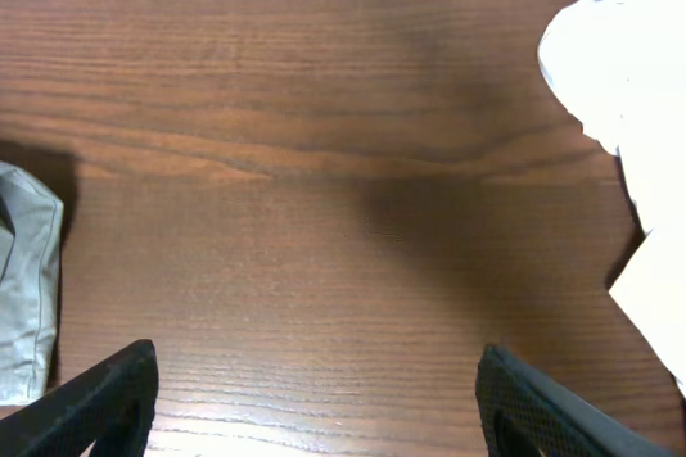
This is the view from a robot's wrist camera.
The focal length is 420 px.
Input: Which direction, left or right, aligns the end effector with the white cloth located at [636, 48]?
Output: Right for the white cloth located at [636, 48].
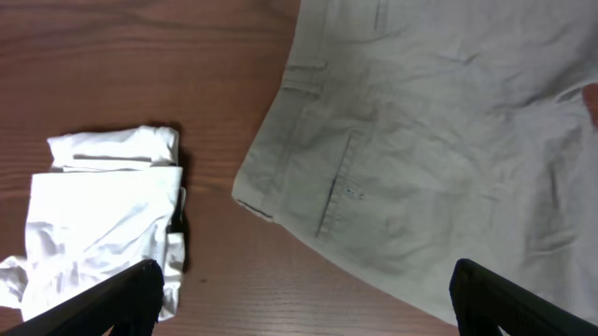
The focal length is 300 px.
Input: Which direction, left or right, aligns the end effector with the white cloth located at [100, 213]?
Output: Left for the white cloth located at [100, 213].
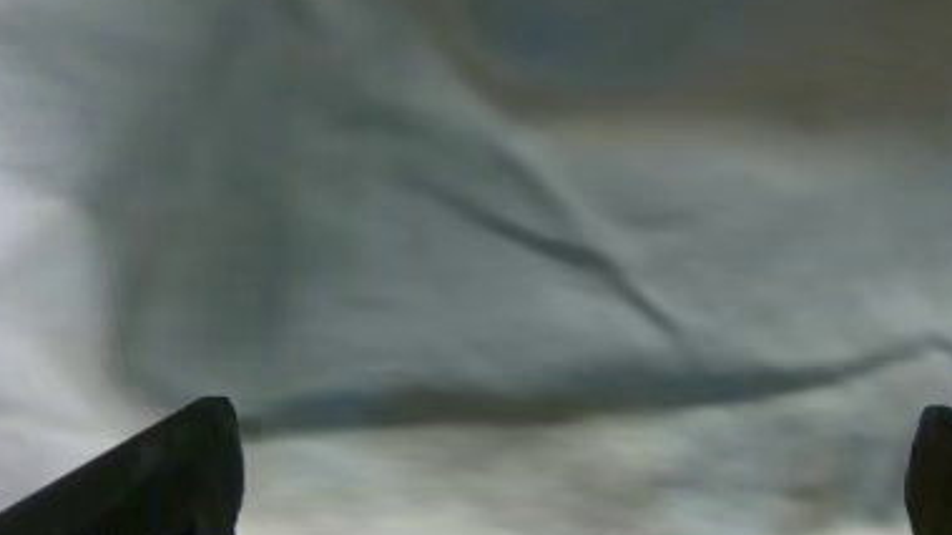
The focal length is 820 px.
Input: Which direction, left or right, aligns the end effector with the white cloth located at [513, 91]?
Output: Left for the white cloth located at [513, 91].
